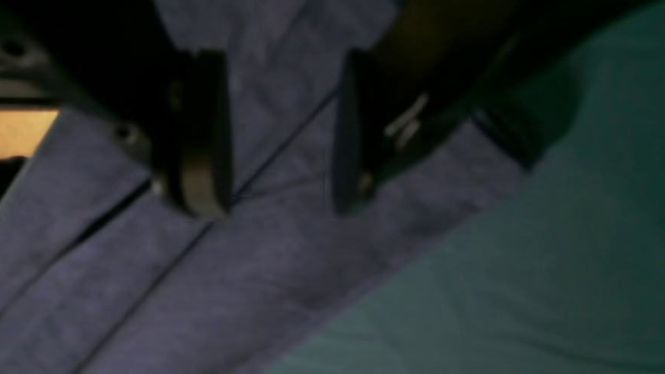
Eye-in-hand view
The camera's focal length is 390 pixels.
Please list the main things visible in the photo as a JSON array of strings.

["dark gripper fingers", "dark greyish-purple fabric", "green surface"]

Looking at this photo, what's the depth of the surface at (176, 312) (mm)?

278 mm

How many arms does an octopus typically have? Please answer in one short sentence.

An octopus typically has eight arms.

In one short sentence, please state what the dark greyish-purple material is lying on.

The dark greyish-purple material is lying on a green surface.

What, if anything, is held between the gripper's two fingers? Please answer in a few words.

Nothing clearly visible.

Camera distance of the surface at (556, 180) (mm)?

208 mm

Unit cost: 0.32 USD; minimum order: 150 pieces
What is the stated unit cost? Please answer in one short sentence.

The stated unit cost is 0.32 USD.

